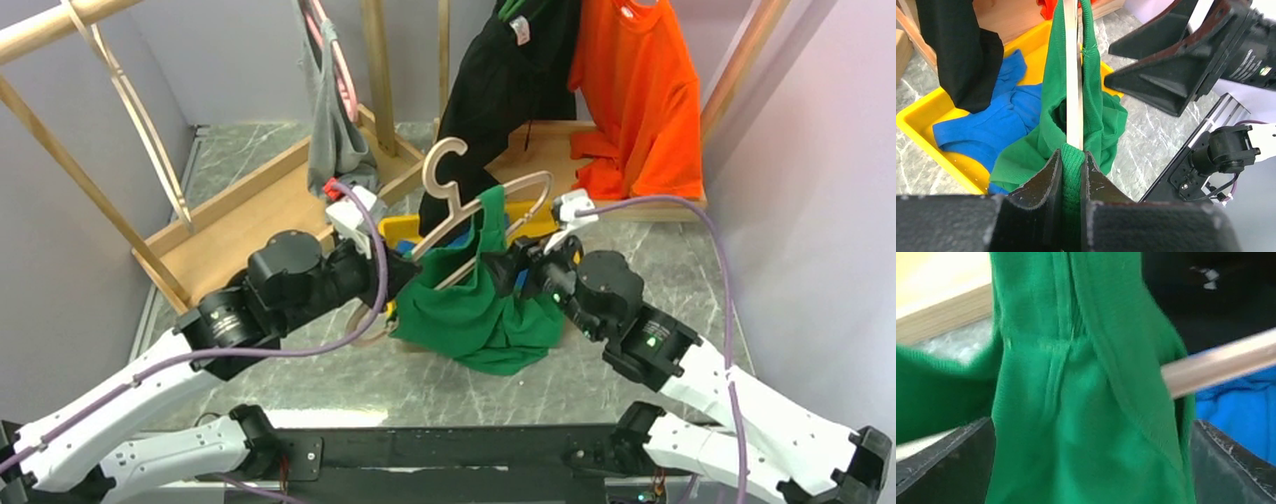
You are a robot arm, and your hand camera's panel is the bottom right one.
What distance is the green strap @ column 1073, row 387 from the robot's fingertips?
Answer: approximately 17 mm
